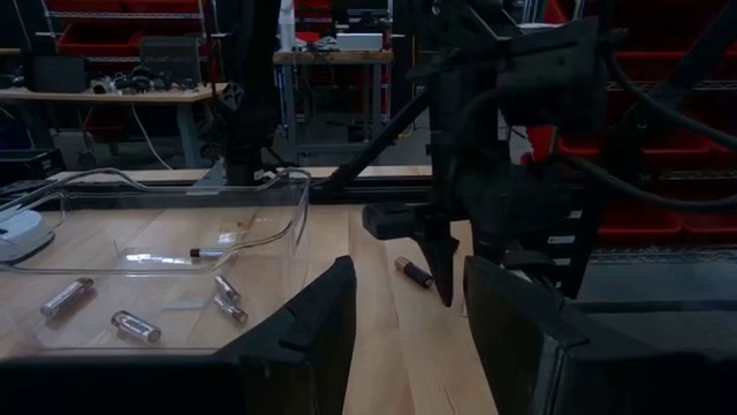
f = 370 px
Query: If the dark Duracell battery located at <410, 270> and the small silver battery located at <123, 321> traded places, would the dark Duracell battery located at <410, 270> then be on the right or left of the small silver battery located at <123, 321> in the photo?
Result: Left
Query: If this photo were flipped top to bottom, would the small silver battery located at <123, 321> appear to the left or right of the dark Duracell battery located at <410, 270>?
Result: Left
